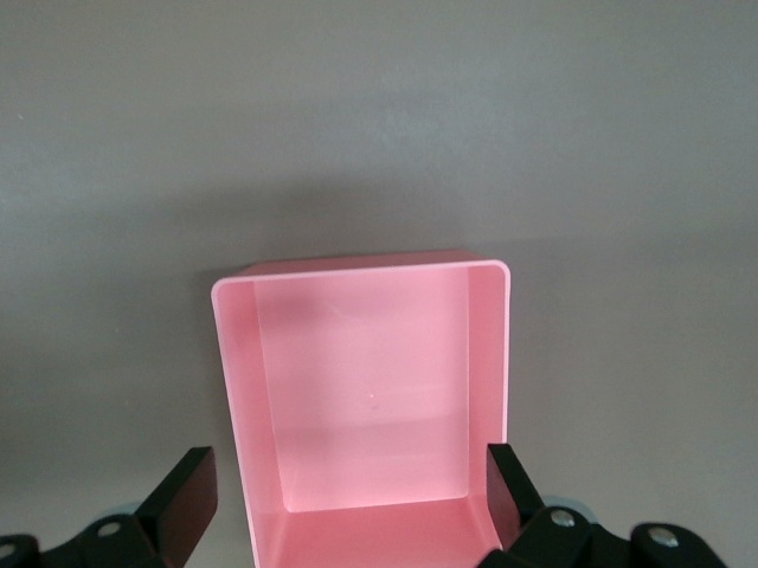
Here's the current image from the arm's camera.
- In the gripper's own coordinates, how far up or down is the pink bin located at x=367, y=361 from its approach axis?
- Down 5.8 centimetres
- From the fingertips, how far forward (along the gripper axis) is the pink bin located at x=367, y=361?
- 32.1 centimetres
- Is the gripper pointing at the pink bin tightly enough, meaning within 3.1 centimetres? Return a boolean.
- False
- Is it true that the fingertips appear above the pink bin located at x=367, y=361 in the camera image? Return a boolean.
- False
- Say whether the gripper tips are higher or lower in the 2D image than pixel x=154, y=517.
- Higher
